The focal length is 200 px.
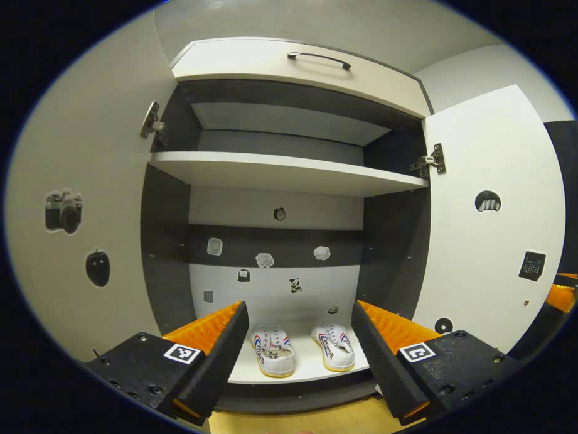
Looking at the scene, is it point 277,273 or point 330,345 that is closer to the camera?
point 330,345

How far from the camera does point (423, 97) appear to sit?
0.305 m

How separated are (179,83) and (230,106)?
137mm

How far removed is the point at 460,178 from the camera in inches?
9.89

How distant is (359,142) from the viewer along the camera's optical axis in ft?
1.782

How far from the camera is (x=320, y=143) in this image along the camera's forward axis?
0.561 meters

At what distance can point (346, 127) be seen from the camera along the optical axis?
448mm

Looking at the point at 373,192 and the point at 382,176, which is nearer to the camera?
the point at 382,176

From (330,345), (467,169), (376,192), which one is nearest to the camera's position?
(467,169)

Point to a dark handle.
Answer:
[318, 58]

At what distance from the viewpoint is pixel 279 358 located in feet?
1.018

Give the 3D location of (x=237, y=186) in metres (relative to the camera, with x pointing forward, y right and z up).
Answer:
(0.493, -0.131, 0.087)

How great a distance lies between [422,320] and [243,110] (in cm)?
64.3

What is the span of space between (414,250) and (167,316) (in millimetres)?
524

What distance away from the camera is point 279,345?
367 millimetres

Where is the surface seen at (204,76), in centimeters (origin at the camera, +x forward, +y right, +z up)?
(23.6, -14.7, 26.8)

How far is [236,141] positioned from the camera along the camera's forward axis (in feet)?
1.696

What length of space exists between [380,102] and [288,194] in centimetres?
35.0
